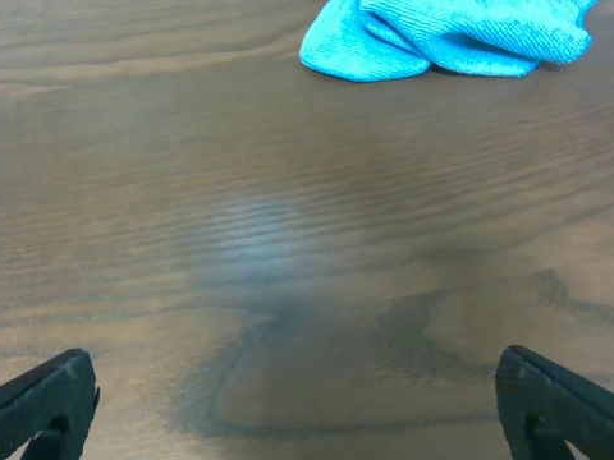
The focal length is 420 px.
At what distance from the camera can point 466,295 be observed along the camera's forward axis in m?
0.197

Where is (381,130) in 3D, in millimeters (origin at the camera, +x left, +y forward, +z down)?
(-44, 248, -59)

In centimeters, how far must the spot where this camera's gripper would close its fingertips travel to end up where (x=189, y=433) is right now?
9.5

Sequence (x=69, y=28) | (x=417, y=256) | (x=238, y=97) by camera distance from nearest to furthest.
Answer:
(x=417, y=256), (x=238, y=97), (x=69, y=28)

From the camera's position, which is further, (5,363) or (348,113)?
(348,113)

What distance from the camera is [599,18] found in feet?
1.005

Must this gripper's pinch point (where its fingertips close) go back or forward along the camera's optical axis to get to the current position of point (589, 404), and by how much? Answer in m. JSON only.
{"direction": "back", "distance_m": 0.025}

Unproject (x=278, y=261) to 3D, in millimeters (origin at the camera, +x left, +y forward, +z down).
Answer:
(14, 204, 15)

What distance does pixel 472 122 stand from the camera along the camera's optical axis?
25.3 centimetres

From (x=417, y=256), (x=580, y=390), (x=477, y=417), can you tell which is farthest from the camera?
(x=417, y=256)

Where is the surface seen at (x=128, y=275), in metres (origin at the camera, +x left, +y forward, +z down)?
(0.087, 0.198, 0.022)

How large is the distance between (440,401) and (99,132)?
23.3 cm

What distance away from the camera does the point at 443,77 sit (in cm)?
27.3

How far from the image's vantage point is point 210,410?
16.9cm

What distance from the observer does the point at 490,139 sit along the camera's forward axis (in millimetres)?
246

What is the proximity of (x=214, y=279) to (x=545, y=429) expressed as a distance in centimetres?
14.9

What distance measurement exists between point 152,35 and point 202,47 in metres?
0.040

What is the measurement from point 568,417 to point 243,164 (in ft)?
0.634

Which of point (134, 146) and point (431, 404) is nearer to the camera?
point (431, 404)

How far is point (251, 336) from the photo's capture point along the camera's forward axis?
0.607 feet

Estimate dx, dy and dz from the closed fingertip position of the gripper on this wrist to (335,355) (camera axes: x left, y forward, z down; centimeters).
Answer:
(-1.7, 8.7, 2.1)

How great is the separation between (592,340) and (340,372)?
11.3cm

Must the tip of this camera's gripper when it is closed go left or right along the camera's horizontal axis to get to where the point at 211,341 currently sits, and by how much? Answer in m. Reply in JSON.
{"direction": "left", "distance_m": 0.038}

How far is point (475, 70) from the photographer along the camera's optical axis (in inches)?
10.46

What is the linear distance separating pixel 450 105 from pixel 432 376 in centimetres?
16.5

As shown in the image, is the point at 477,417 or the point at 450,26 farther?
the point at 450,26

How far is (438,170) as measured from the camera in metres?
0.234
